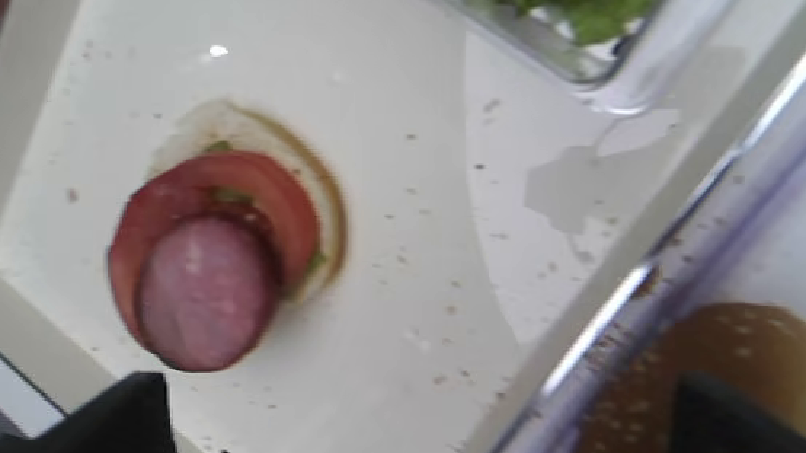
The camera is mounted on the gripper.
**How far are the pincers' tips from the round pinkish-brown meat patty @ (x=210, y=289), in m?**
Measured from the fingertips, the round pinkish-brown meat patty @ (x=210, y=289) is 0.141 m away.

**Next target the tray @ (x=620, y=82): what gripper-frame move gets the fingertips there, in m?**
To bring the fingertips to the tray @ (x=620, y=82), the gripper must move 0.062 m right, 0.036 m up and 0.123 m forward.

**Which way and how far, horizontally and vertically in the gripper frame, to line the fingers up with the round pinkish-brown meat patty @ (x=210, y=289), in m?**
The alignment correction needed for the round pinkish-brown meat patty @ (x=210, y=289) in gripper coordinates is 0.071 m left and 0.032 m down.

